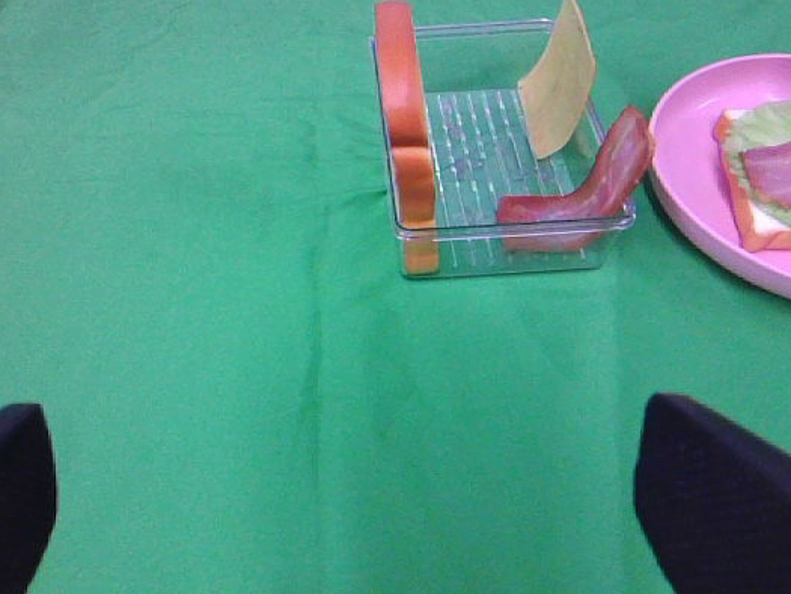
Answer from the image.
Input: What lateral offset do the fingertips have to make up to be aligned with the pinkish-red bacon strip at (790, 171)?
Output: 10.6 inches right
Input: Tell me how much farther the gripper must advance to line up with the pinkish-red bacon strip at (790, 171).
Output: 13.0 inches
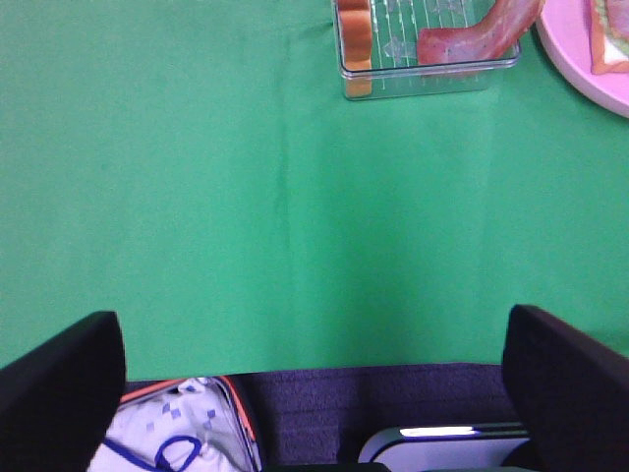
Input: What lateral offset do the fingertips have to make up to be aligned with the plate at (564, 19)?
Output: 8.4 inches right
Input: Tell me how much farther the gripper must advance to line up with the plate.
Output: 13.1 inches
